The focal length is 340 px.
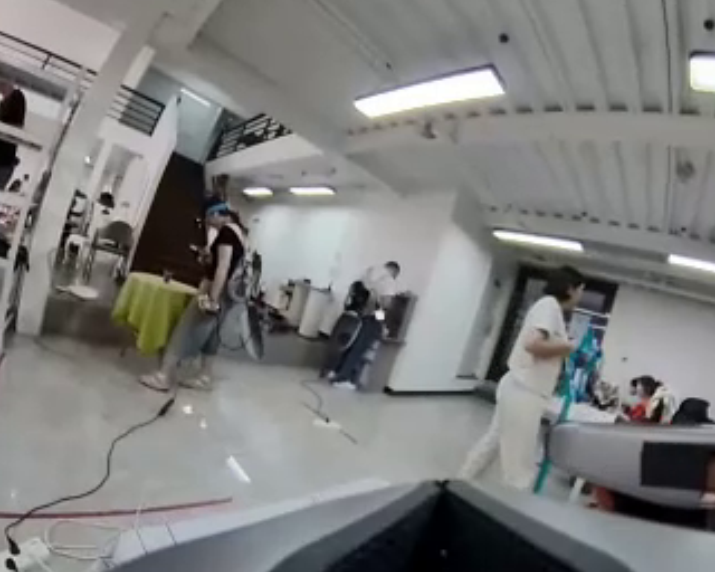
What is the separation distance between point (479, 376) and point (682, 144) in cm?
450.9

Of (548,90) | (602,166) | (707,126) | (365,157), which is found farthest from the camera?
(365,157)

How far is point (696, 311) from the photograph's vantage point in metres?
3.31

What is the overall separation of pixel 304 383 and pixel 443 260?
222.1cm

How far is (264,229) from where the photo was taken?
6.77m

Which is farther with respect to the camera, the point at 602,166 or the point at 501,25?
the point at 602,166

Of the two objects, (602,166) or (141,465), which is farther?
(602,166)

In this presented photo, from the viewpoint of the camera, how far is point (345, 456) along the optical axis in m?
2.21

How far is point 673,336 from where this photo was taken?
347.2cm

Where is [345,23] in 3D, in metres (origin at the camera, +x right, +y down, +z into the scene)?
(-0.158, -1.837, 2.113)

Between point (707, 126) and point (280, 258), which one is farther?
point (280, 258)

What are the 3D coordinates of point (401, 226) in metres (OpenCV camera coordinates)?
(0.573, -0.807, 4.523)

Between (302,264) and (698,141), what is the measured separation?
532.4 cm

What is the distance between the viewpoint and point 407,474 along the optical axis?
2145mm

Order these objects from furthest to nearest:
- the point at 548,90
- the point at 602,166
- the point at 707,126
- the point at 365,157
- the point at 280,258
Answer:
the point at 280,258 > the point at 365,157 > the point at 602,166 > the point at 548,90 > the point at 707,126

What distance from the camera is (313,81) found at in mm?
3035

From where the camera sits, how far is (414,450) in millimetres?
2612

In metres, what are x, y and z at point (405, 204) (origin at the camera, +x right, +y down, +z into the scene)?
(0.635, -1.127, 4.566)

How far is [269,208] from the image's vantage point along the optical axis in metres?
6.77

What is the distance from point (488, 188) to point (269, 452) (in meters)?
3.63

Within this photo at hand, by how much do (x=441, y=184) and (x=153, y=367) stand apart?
3.79 meters

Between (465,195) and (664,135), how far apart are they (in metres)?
2.69

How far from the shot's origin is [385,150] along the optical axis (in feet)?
13.02
